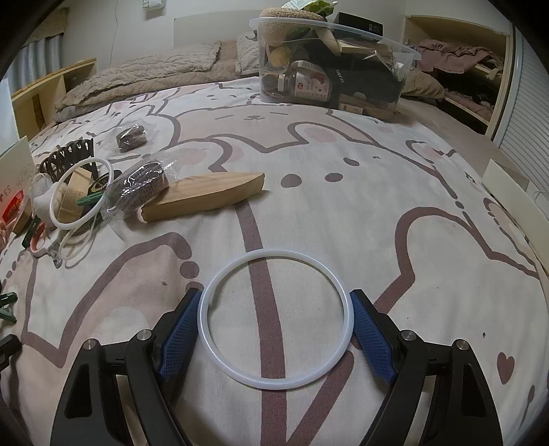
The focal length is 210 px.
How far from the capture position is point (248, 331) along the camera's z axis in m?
0.095

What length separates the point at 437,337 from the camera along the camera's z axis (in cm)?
8.8

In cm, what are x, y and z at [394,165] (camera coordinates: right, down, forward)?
(14.6, -8.8, 22.4)

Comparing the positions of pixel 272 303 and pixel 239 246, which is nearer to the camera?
pixel 272 303

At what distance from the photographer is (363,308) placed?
0.092 metres

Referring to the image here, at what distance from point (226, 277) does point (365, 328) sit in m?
0.078

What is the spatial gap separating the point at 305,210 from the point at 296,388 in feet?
0.394

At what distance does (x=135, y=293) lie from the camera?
103mm

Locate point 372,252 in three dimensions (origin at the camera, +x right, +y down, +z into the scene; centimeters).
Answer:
(6.5, 1.1, 13.2)

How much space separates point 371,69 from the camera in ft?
1.030

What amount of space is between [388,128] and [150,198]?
418 millimetres

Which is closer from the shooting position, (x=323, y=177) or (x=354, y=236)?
(x=354, y=236)

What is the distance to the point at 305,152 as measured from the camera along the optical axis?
8.94 inches

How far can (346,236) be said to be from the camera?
0.464ft

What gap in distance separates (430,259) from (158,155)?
302 millimetres

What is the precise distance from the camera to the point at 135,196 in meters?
0.125

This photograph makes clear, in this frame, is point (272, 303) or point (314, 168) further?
point (314, 168)
